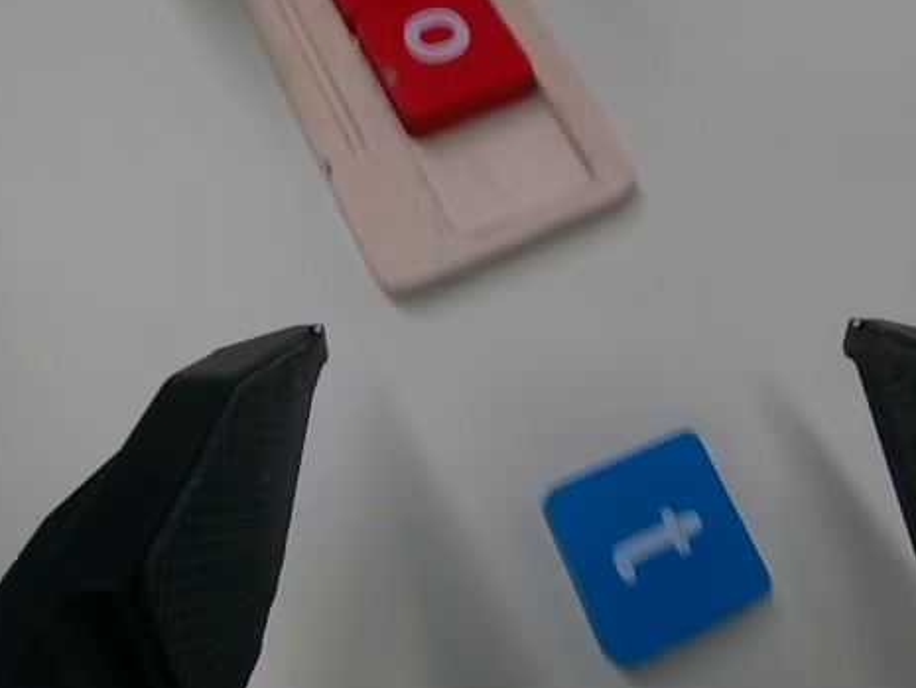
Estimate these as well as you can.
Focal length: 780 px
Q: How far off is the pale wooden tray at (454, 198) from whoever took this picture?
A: approx. 16.7 centimeters
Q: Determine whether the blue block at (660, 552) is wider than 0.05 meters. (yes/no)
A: no
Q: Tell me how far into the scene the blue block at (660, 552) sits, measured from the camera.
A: approx. 14.1 centimeters
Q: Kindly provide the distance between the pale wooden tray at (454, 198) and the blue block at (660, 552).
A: approx. 8.2 centimeters
